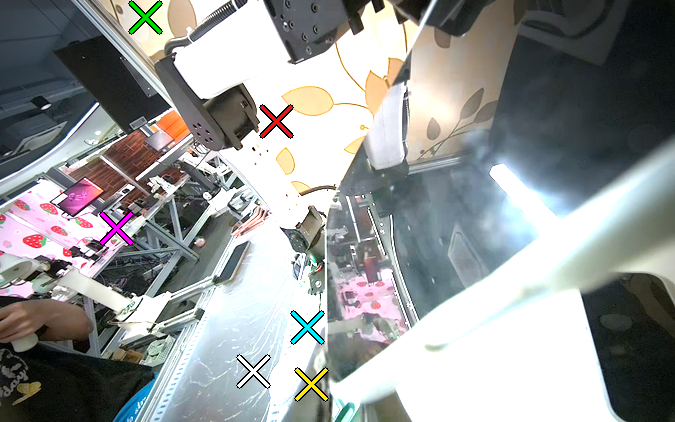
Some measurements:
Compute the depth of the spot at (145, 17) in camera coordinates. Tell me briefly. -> I'd estimate 595 mm.
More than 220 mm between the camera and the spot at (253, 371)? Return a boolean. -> True
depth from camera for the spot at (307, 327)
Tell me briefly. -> Around 493 mm.
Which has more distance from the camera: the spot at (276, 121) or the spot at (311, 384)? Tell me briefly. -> The spot at (276, 121).
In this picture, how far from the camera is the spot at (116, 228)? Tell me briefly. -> Roughly 2715 mm.
